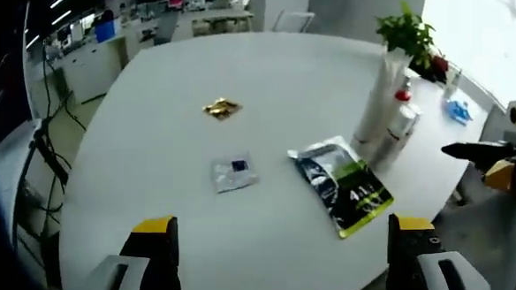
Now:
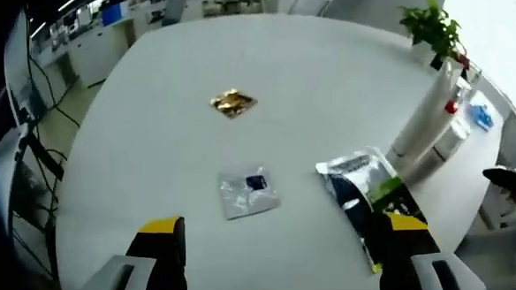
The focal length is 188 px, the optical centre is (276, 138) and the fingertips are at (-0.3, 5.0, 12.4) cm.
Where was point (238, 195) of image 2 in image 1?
[225, 175]
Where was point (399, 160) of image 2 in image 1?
[362, 146]
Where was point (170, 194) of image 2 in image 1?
[167, 186]
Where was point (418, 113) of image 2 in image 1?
[370, 103]
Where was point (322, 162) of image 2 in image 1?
[293, 149]
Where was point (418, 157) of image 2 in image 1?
[378, 142]
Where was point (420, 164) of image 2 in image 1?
[378, 146]
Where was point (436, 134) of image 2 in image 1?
[390, 120]
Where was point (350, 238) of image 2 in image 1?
[319, 208]
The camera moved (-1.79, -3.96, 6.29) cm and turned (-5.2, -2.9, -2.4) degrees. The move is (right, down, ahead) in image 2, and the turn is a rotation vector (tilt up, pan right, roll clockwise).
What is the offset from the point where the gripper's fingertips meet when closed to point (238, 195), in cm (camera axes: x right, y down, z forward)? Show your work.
Same point in image 1: (225, 175)
Lens distortion: small
With the camera's turn undone = (225, 175) rotated by (5.2, 2.9, 2.4) degrees = (235, 155)
Shift in y = 155 - 195 = -40 px
Pixels from centre = 155 - 138 = 17 px
Depth = (focal length * move down - pixels from centre * move ahead) / shift = (188 * (-3.96) - 17 * 6.29) / (-40) = (-744.48 - 106.93) / (-40) = -851.41 / (-40) = 21.3 cm
Right of the camera: about -4.5 cm
Down from the camera: about 6.7 cm
From the fingertips = (right, down, depth) - fingertips = (-4.5, 6.7, 21.3) - (-0.3, 5.0, 12.4) = (-4.2, 1.7, 8.9) cm
Between the fingers? no
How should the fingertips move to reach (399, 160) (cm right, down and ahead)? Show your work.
Same point in image 1: (362, 146)
Lens distortion: too large to triangulate
Estimated depth: about 23.1 cm
Right of the camera: about 18.1 cm
Down from the camera: about 3.2 cm
From the fingertips = (right, down, depth) - fingertips = (18.1, 3.2, 23.1) - (-0.3, 5.0, 12.4) = (18.4, -1.8, 10.7) cm
Between the fingers? no
